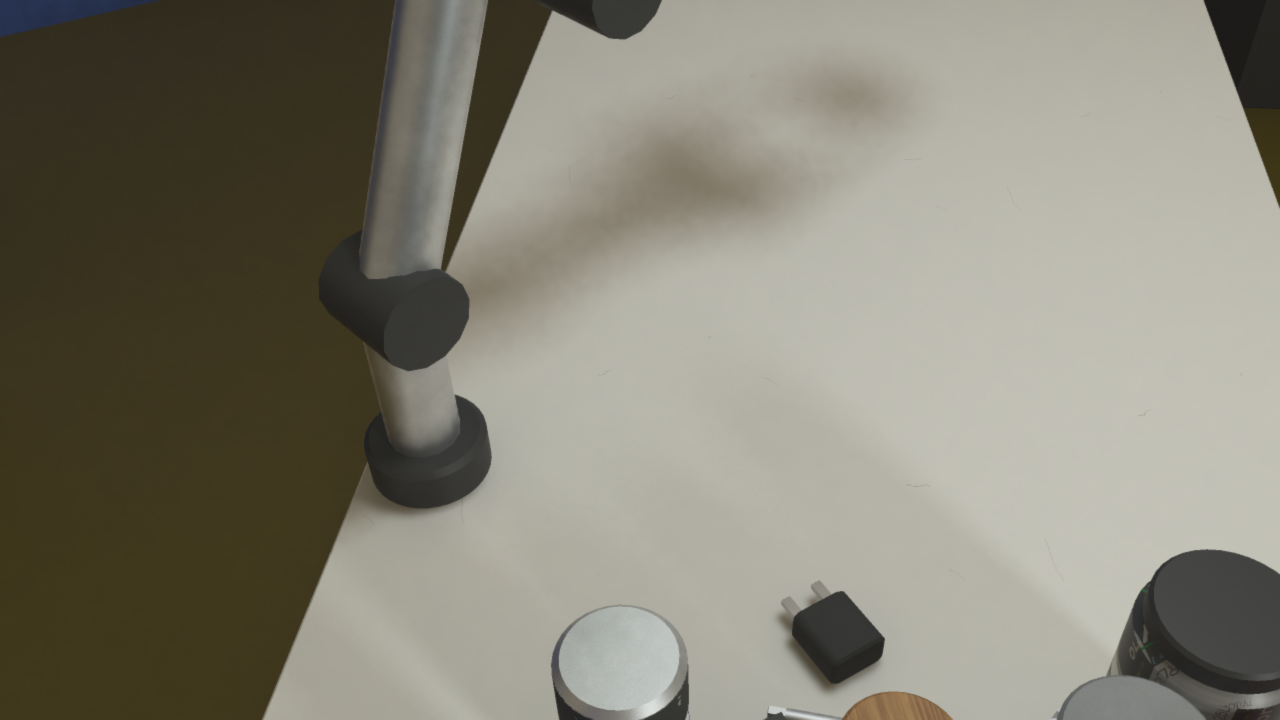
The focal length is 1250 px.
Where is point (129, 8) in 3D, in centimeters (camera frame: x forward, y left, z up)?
(301.9, 123.2, 84.9)

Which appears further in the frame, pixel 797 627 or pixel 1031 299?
pixel 1031 299

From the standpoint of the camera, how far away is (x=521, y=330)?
958 millimetres

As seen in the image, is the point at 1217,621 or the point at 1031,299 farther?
the point at 1031,299

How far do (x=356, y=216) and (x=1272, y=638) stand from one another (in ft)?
6.63

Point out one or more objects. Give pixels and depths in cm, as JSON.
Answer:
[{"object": "charger", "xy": [835, 634], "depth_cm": 71.9}]

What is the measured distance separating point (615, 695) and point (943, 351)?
44.2cm

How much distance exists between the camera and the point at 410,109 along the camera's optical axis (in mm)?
677

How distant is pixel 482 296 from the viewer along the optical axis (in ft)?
3.25

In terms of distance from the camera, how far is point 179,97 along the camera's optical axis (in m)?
2.71

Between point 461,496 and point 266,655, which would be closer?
point 461,496

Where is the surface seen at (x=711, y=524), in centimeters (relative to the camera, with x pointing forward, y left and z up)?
(81.2, -4.6, -10.7)

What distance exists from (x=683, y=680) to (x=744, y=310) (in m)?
0.42

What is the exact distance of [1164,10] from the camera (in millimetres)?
1274

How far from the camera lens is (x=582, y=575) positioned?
0.79 metres

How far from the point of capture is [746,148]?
112.4cm

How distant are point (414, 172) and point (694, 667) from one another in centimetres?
32.8

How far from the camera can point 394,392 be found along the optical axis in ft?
2.55
